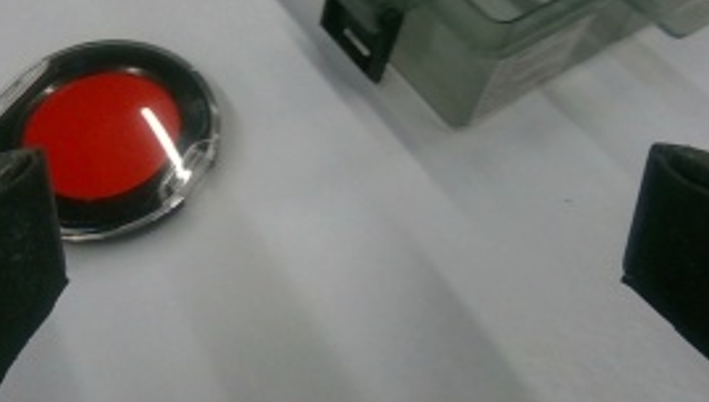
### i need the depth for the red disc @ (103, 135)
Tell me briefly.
The depth is 5.6 in.

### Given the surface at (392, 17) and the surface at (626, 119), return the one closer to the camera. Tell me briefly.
Pretty sure it's the surface at (392, 17).

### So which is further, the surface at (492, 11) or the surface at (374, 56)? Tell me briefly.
The farther one is the surface at (492, 11).

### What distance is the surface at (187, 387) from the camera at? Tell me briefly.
Approximately 4.8 in.

